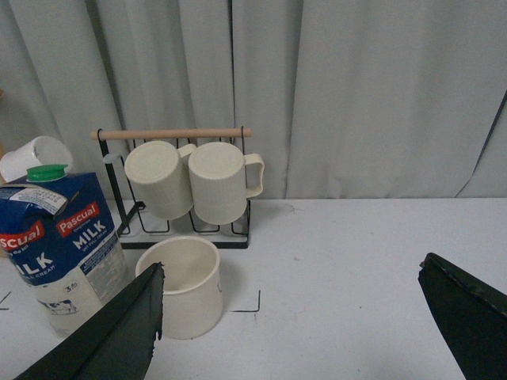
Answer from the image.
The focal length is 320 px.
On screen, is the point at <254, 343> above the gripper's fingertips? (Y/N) N
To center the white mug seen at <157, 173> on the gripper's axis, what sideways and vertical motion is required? 13.6 centimeters to the left, 11.5 centimeters down
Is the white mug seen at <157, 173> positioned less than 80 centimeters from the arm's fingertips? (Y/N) Y
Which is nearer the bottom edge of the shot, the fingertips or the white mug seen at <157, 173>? the fingertips
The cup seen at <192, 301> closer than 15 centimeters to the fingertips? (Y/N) N
